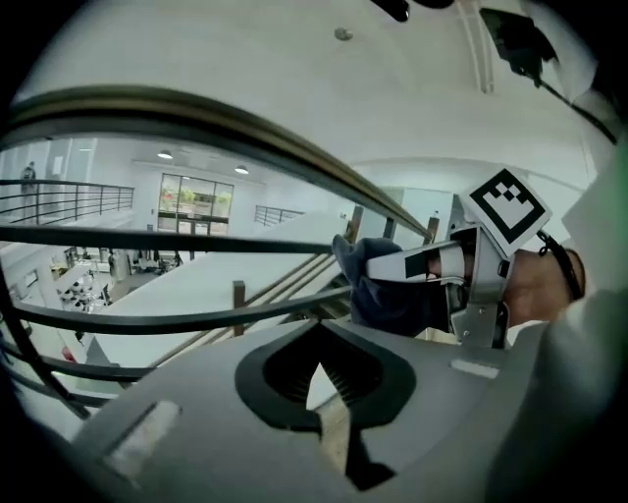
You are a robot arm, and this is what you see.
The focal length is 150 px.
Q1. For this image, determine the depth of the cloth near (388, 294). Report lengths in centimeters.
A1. 14.4 cm.

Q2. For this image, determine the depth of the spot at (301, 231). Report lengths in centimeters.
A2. 210.2 cm.

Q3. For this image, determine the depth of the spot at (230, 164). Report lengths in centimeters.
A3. 482.7 cm.

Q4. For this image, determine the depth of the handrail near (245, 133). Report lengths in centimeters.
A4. 19.1 cm.

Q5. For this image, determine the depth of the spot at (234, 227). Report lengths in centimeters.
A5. 653.6 cm.

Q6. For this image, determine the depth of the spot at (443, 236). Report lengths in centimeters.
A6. 292.6 cm.

